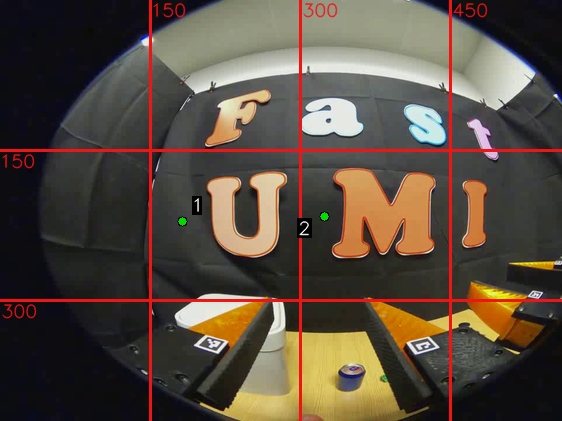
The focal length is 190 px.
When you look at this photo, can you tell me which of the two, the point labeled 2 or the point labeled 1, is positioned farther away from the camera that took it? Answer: the point labeled 1
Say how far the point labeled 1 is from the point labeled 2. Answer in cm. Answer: around 57.7 centimeters
